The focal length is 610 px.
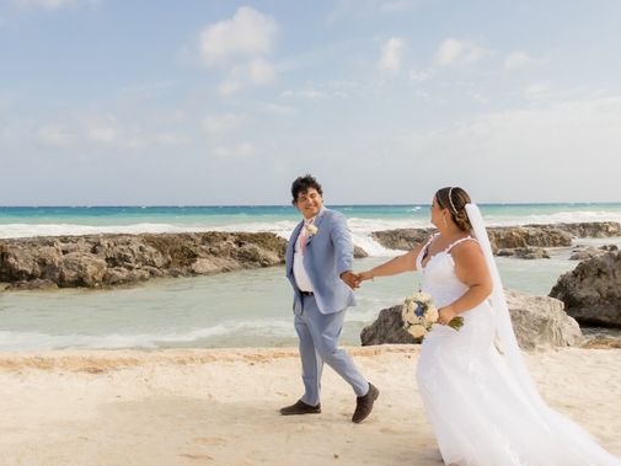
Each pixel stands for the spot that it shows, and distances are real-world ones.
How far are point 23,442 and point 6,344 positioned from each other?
241 inches

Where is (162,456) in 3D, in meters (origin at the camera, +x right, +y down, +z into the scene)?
(-1.01, 1.53, 4.16)

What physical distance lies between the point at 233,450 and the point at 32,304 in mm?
11121

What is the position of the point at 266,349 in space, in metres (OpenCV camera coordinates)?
(-0.55, 1.45, 7.56)

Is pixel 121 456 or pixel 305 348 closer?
pixel 121 456

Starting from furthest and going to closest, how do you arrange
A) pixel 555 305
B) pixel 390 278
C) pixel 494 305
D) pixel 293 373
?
pixel 390 278 > pixel 555 305 > pixel 293 373 > pixel 494 305

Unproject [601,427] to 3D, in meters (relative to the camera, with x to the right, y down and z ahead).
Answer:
(2.33, 1.56, 4.97)

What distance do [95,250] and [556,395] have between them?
652 inches

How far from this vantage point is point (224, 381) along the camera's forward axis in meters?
6.51

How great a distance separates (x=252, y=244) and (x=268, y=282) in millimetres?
5427

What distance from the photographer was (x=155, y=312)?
1271 centimetres

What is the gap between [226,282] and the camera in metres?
17.6

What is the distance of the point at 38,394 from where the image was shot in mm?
5933

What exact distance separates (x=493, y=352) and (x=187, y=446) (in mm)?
2246

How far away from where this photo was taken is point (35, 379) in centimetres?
640

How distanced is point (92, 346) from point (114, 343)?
0.35 meters

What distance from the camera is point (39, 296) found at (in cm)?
1489

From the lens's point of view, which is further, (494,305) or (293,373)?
(293,373)

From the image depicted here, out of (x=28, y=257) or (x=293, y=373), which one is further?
(x=28, y=257)

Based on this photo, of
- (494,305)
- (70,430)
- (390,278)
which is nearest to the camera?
(494,305)

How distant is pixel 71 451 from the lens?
4.22m

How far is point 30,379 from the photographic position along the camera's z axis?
6.38 m

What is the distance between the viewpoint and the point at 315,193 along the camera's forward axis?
4.93 m
